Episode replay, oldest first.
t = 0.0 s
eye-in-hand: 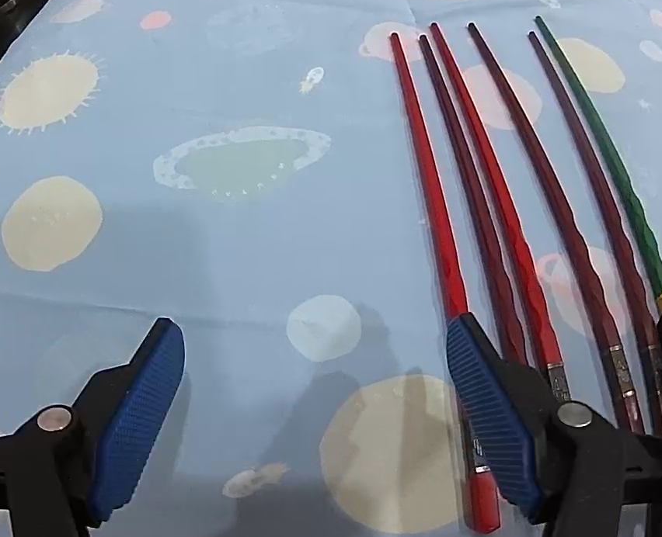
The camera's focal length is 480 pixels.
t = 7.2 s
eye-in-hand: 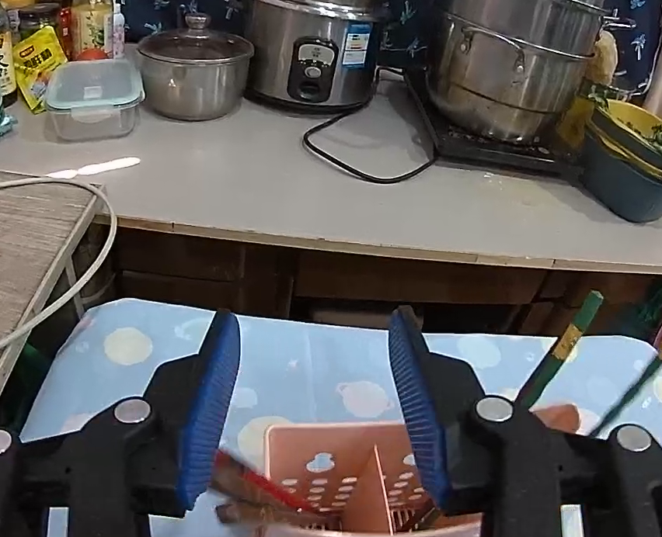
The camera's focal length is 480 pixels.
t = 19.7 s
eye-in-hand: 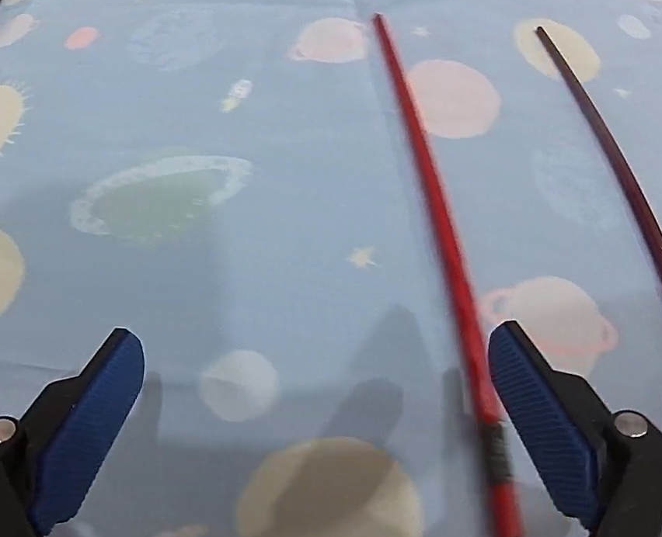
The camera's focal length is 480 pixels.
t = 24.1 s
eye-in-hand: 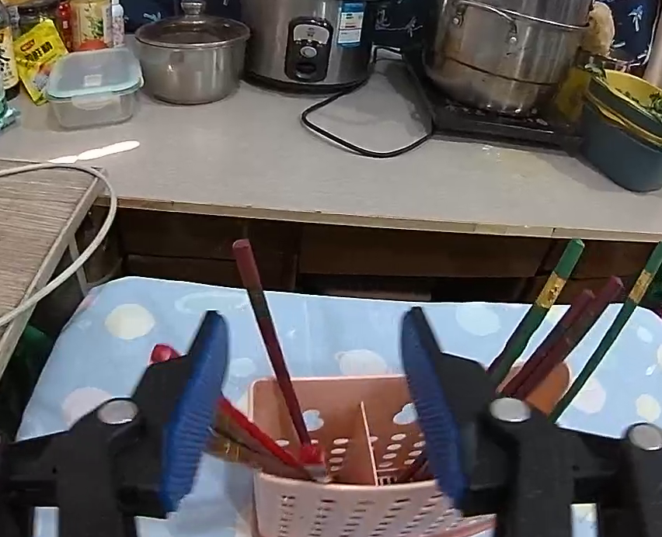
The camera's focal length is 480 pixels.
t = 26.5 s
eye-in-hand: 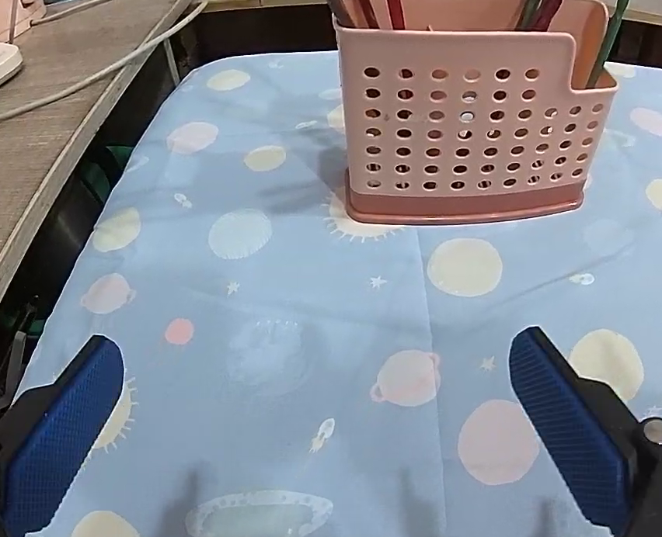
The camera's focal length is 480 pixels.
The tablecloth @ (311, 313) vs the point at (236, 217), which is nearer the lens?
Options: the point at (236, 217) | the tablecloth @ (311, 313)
the tablecloth @ (311, 313)
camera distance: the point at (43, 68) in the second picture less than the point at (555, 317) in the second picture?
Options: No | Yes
Yes
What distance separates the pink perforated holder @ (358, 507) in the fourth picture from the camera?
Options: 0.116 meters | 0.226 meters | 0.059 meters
0.226 meters
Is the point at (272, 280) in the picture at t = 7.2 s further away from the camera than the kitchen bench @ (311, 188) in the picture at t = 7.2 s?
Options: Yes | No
Yes
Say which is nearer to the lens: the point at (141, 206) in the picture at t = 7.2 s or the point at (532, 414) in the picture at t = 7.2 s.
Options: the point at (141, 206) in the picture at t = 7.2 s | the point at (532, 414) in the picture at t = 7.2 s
the point at (532, 414) in the picture at t = 7.2 s
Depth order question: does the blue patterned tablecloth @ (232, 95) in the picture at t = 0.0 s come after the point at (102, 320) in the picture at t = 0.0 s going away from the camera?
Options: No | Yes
Yes
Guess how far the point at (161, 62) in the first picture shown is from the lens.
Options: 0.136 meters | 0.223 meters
0.223 meters
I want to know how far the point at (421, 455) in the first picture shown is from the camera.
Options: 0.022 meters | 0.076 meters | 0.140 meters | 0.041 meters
0.140 meters
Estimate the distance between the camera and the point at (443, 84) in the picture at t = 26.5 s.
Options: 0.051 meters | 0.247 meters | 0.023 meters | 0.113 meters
0.247 meters
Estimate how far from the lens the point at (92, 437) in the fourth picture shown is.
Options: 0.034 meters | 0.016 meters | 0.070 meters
0.070 meters
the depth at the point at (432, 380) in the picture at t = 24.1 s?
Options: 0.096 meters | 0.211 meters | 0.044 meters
0.096 meters
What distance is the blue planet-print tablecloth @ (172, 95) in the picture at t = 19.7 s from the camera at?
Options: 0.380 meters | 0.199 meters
0.199 meters
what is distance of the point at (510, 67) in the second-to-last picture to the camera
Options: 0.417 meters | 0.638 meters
0.638 meters
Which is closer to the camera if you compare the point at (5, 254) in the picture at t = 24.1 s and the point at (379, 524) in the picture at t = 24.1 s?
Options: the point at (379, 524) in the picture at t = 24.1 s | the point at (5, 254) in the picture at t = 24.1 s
the point at (379, 524) in the picture at t = 24.1 s
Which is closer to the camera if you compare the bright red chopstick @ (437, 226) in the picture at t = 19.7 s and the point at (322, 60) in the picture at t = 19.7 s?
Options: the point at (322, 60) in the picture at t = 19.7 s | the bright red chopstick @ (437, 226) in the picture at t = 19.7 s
the bright red chopstick @ (437, 226) in the picture at t = 19.7 s
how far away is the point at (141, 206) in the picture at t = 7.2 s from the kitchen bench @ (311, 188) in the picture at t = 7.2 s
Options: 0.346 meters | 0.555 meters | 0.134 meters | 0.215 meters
0.215 meters
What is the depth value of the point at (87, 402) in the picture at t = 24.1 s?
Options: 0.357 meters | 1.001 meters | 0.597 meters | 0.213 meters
0.357 meters
